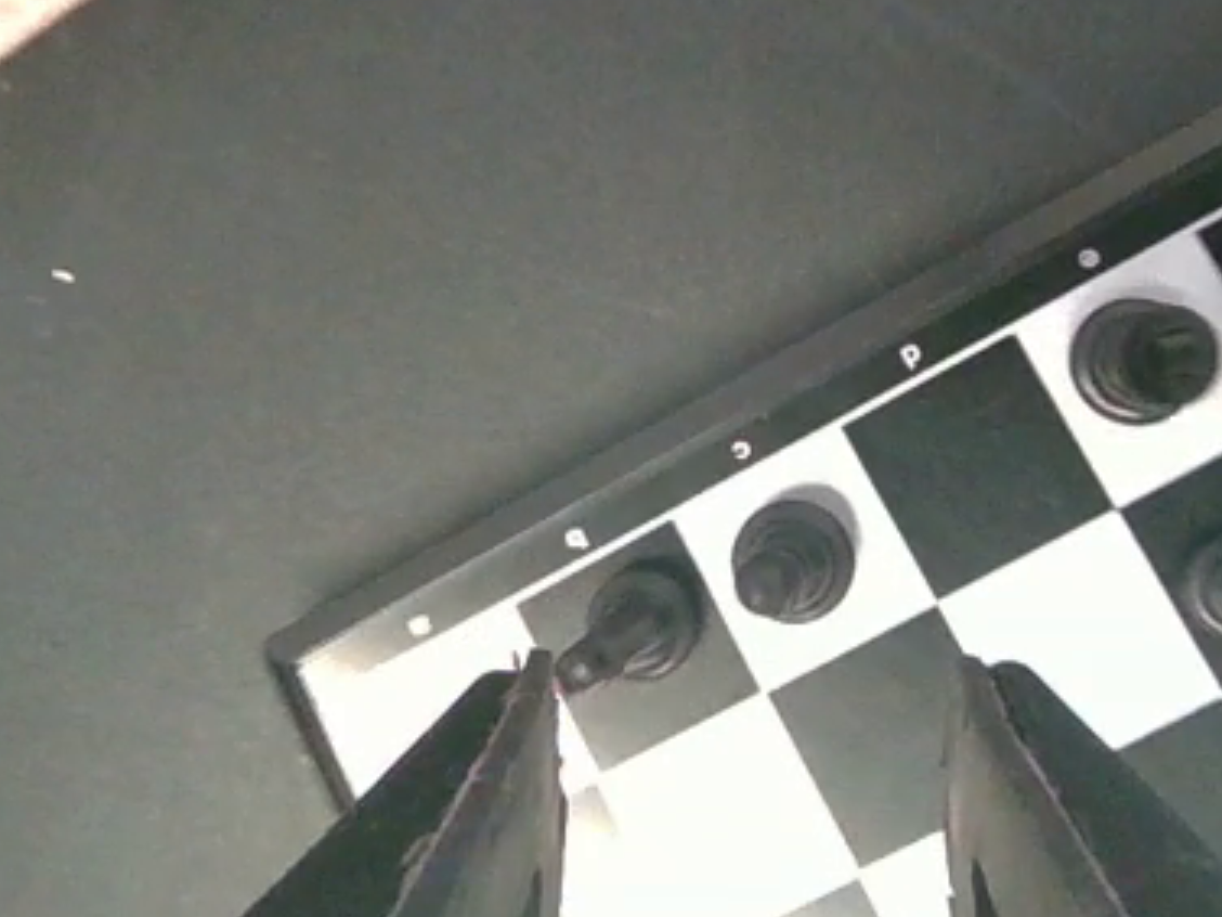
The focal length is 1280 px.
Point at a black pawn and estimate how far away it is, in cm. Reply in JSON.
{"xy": [1142, 359], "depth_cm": 18.9}
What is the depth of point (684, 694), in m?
0.21
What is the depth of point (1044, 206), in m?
0.20
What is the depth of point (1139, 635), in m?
0.19
